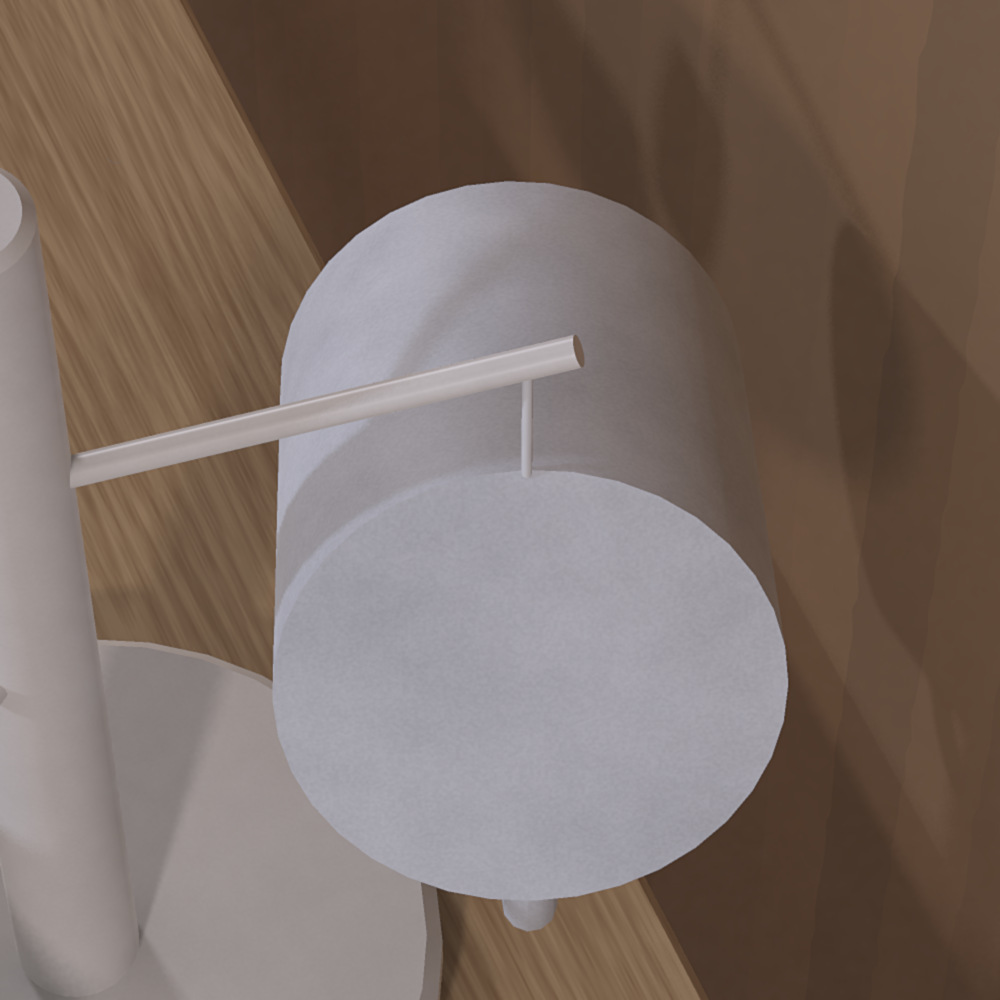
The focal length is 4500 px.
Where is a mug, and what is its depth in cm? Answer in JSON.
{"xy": [505, 599], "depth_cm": 74.9}
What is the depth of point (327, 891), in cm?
87.7
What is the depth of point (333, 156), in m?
1.26
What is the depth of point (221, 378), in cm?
96.0
